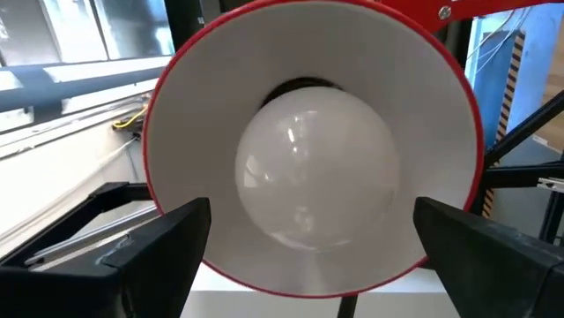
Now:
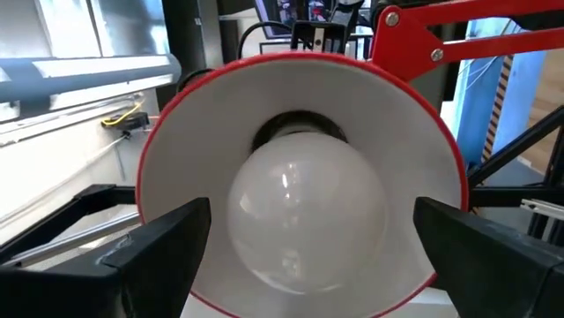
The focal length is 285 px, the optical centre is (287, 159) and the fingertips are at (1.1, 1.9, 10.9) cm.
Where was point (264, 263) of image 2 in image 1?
[278, 222]
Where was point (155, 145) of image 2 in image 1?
[156, 115]
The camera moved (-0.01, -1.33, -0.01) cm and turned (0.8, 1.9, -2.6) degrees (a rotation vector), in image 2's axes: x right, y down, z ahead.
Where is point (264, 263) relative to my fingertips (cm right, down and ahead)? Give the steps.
In image 1: (278, 222)
Lens distortion: small
With the camera's turn undone = (278, 222) rotated by (-0.8, -1.9, 2.6) degrees = (266, 226)
Disparity in y = 226 - 263 = -37 px
Pixels from centre = 226 - 159 = 67 px
Depth = (focal length * move down - pixels from centre * move ahead) / disparity = (285 * (-1.33) - 67 * (-0.01)) / (-37) = (-379.05 - (-0.67)) / (-37) = -378.38 / (-37) = 10.2 cm
Right of the camera = (x - centre x) * depth / focal length = (264 - 287) * 10.2 / 285 = -0.8 cm
Down from the camera = (y - centre y) * depth / focal length = (263 - 159) * 10.2 / 285 = 3.7 cm
From the fingertips = (right, down, depth) - fingertips = (-0.8, 3.7, 10.2) - (1.1, 1.9, 10.9) = (-1.9, 1.8, -0.7) cm
Would closing now pinch that exact spot? maybe
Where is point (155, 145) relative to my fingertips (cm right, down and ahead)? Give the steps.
In image 1: (156, 115)
Lens distortion: small
With the camera's turn undone = (156, 115) rotated by (-0.8, -1.9, 2.6) degrees = (147, 112)
Disparity in y = 112 - 145 = -33 px
Pixels from centre = 112 - 159 = -47 px
Depth = (focal length * move down - pixels from centre * move ahead) / disparity = (285 * (-1.33) - (-47) * (-0.01)) / (-33) = (-379.05 - 0.47) / (-33) = -379.52 / (-33) = 11.5 cm
Right of the camera = (x - centre x) * depth / focal length = (155 - 287) * 11.5 / 285 = -5.3 cm
Down from the camera = (y - centre y) * depth / focal length = (145 - 159) * 11.5 / 285 = -0.6 cm
From the fingertips = (right, down, depth) - fingertips = (-5.3, -0.6, 11.5) - (1.1, 1.9, 10.9) = (-6.4, -2.5, 0.6) cm
Would closing now pinch that exact spot? no
